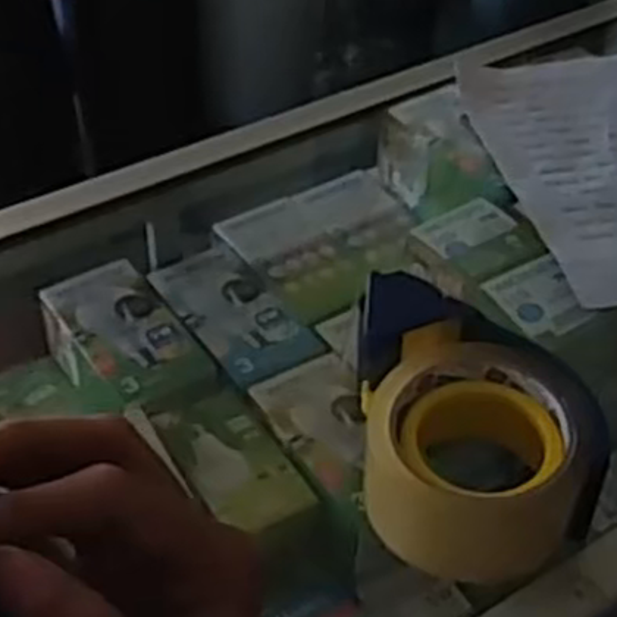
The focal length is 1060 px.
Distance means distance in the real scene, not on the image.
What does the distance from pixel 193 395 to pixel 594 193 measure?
0.284 metres

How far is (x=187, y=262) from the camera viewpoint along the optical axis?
721 mm

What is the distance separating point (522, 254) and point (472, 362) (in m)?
0.163

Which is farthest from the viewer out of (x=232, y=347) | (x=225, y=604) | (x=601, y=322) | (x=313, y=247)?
(x=313, y=247)

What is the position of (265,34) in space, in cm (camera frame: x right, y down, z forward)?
(-6.5, -41.6, 164.8)

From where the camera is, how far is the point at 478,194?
0.692 metres

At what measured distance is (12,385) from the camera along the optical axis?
707 mm

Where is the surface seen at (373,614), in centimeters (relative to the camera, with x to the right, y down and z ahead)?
(3.7, 17.3, 59.1)

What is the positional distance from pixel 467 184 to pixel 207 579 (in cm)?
49.1

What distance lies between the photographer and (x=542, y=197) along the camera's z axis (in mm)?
673

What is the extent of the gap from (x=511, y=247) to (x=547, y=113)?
156mm

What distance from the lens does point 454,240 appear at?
656mm

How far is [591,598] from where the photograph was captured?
0.452 m

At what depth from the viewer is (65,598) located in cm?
22.4

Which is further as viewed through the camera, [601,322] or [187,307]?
[187,307]

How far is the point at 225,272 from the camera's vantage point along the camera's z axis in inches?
27.95

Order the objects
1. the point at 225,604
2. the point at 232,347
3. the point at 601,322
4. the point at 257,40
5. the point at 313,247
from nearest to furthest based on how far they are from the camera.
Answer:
the point at 225,604
the point at 601,322
the point at 232,347
the point at 313,247
the point at 257,40

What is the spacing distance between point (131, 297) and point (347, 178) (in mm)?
198

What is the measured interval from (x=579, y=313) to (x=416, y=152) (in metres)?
0.194

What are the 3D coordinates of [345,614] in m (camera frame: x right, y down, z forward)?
(0.021, 0.168, 0.576)

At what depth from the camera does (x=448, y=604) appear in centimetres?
59.9

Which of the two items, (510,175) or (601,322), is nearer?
(601,322)

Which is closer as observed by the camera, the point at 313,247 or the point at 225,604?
the point at 225,604
